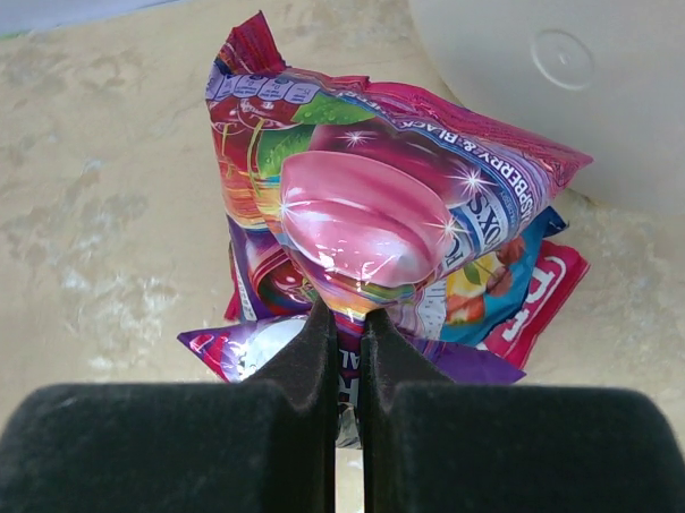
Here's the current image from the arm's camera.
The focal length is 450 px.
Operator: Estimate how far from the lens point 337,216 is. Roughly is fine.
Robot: 11 cm
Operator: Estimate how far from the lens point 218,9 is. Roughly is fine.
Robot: 40 cm
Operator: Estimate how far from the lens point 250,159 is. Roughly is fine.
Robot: 13 cm
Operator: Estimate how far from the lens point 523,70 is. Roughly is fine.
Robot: 25 cm
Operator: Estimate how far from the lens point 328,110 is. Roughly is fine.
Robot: 13 cm
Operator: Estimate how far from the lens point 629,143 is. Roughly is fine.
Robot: 23 cm
